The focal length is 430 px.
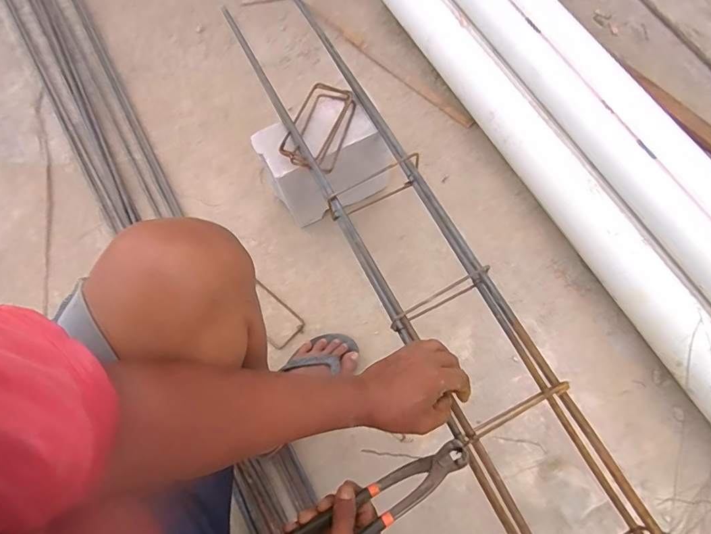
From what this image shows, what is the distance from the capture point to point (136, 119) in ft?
3.380

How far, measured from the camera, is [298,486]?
2.353 feet

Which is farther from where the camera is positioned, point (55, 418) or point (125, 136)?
point (125, 136)

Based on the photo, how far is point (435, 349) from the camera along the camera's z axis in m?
0.474

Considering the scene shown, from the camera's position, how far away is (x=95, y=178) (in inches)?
37.91

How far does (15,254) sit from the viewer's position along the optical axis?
91.7 cm

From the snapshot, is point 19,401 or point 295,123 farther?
point 295,123

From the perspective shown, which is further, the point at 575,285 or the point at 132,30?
the point at 132,30

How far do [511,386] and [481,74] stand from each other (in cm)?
59.7

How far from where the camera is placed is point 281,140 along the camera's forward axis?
0.697 metres

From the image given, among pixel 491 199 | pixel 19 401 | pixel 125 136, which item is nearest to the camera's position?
pixel 19 401

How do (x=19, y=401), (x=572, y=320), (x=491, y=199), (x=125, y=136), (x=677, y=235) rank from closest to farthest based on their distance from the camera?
(x=19, y=401)
(x=677, y=235)
(x=572, y=320)
(x=491, y=199)
(x=125, y=136)

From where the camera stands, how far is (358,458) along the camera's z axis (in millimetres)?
726

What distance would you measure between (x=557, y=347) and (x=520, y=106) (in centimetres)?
44.7

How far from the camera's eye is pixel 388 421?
0.408 m

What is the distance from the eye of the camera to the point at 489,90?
0.831 metres

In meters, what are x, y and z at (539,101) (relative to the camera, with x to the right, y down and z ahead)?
(0.356, -0.320, 0.833)

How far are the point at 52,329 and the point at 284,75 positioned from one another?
2.969 ft

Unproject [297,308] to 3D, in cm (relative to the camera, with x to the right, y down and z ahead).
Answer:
(-11.3, 8.0, 82.8)

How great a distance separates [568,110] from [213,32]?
0.881 meters

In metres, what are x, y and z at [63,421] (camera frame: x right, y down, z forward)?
(-0.158, 0.083, 0.230)

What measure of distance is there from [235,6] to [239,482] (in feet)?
3.701

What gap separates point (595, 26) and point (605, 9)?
5.4 centimetres
